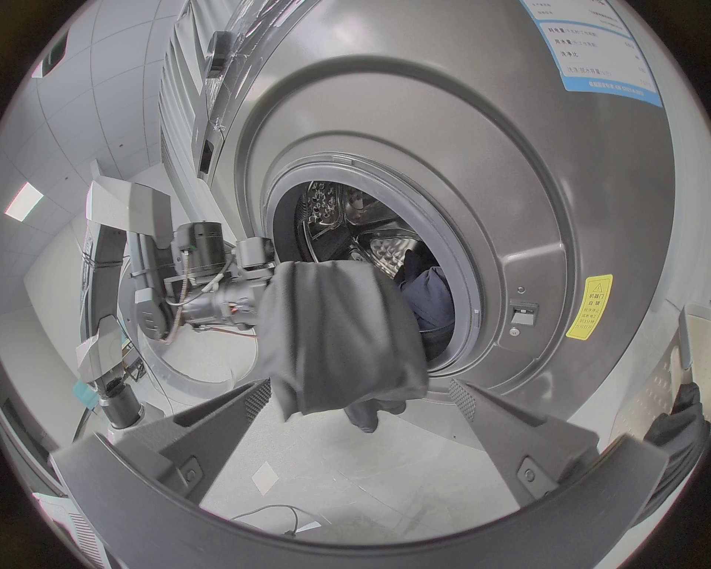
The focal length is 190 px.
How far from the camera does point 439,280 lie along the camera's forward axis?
34.2 cm

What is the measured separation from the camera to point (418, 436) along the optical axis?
418mm

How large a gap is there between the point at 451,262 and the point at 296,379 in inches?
5.29

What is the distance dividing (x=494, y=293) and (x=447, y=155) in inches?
3.96

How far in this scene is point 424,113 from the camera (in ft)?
0.27

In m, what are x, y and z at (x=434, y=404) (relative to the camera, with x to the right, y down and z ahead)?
(0.136, 0.210, 0.288)

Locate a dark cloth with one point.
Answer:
(677,427)

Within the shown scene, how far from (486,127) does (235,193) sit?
331 millimetres

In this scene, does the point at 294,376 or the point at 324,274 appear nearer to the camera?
the point at 294,376

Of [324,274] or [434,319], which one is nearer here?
[324,274]

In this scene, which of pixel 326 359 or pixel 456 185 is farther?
pixel 326 359

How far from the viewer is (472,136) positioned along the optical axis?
0.248 ft

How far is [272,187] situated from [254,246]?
0.08 meters

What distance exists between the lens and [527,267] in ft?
0.32

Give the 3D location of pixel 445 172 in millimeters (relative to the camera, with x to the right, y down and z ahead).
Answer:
(53, -67, 100)

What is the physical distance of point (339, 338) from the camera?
143 millimetres

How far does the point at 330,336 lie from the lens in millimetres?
141

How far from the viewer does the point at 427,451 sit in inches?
14.75
